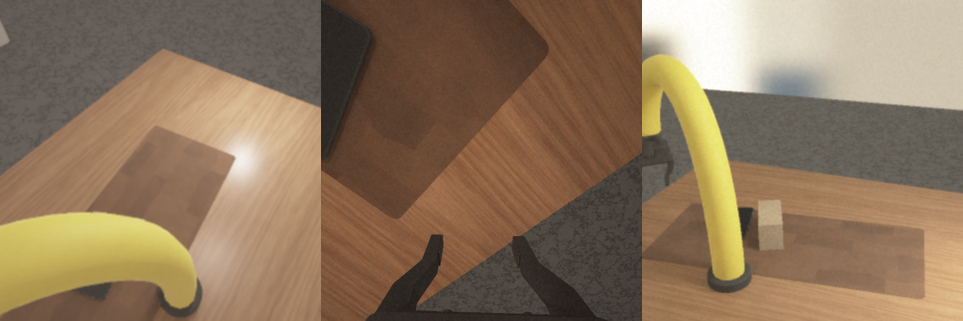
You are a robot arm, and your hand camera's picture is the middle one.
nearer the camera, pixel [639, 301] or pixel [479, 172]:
pixel [479, 172]
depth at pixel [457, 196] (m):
0.246
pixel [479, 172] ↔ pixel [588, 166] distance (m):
0.127
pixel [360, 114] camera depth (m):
0.203
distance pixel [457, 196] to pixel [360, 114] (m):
0.144
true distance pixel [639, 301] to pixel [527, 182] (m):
2.131
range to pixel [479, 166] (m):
0.235
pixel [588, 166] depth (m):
0.248
